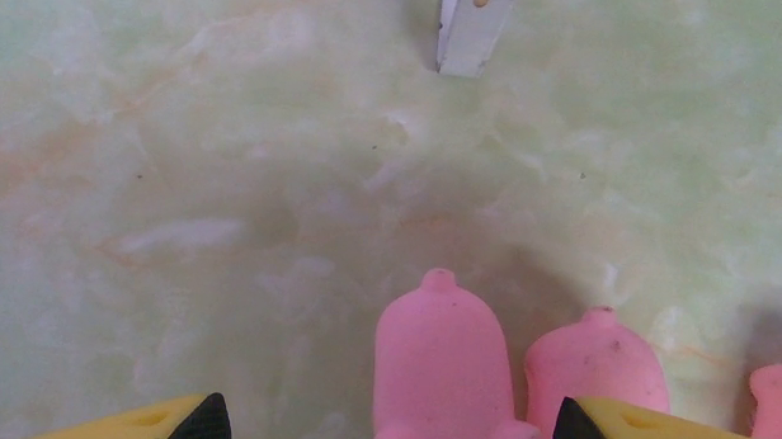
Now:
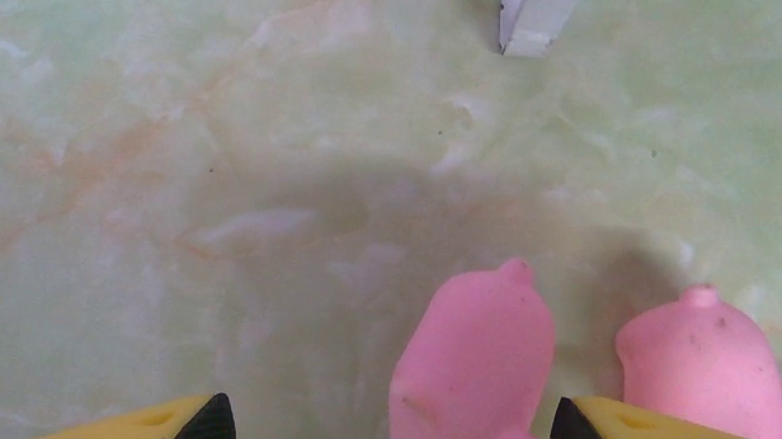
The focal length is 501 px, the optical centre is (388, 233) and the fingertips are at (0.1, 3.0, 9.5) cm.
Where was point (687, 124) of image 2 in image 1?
[615, 149]
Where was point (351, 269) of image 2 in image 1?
[279, 281]
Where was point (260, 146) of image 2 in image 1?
[192, 154]
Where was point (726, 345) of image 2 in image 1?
[619, 368]
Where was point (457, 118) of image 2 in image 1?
[392, 134]
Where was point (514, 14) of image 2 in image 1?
[447, 34]
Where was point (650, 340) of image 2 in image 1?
[553, 361]
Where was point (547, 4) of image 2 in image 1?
[476, 26]
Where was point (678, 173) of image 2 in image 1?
[605, 196]
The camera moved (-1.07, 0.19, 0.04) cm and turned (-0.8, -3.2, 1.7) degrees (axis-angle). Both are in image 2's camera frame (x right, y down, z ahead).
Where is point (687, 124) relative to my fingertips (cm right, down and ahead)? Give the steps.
In image 1: (615, 149)
Lens distortion: small
With the camera's turn undone = (615, 149) rotated by (0.8, 3.2, -1.7) degrees = (647, 132)
Shift in x = 647 − 687 = -40 px
Pixels from centre = 647 − 388 = 259 px
Depth = (focal length × move right − pixels from centre × move ahead) ÷ shift = (501 × (-1.07) − 259 × 0.04) ÷ (-40) = (-536.07 − 10.36) ÷ (-40) = -546.43 ÷ (-40) = 13.7 cm
Right of the camera = (x − centre x) × depth ÷ focal length = (687 − 388) × 13.7 ÷ 501 = 8.2 cm
Down from the camera = (y − centre y) × depth ÷ focal length = (124 − 233) × 13.7 ÷ 501 = -3.0 cm
Offset = (right, down, depth) − fingertips = (8.2, -3.0, 13.7) − (0.1, 3.0, 9.5) = (8.1, -6.0, 4.2) cm
Is that point where the fingertips would close? no
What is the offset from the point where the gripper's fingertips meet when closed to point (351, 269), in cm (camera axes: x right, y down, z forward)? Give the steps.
In image 1: (279, 281)
Lens distortion: small
With the camera's turn undone = (279, 281) rotated by (0.8, 3.2, -1.7) degrees = (309, 276)
Shift in x = 309 − 351 = -42 px
Pixels from centre = 309 − 388 = -79 px
Depth = (focal length × move right − pixels from centre × move ahead) ÷ shift = (501 × (-1.07) − (-79) × 0.04) ÷ (-42) = (-536.07 − (-3.16)) ÷ (-42) = -532.91 ÷ (-42) = 12.7 cm
Right of the camera = (x − centre x) × depth ÷ focal length = (351 − 388) × 12.7 ÷ 501 = -0.9 cm
Down from the camera = (y − centre y) × depth ÷ focal length = (269 − 233) × 12.7 ÷ 501 = 0.9 cm
Offset = (right, down, depth) − fingertips = (-0.9, 0.9, 12.7) − (0.1, 3.0, 9.5) = (-1.0, -2.1, 3.2) cm
Is that point where the fingertips would close? no
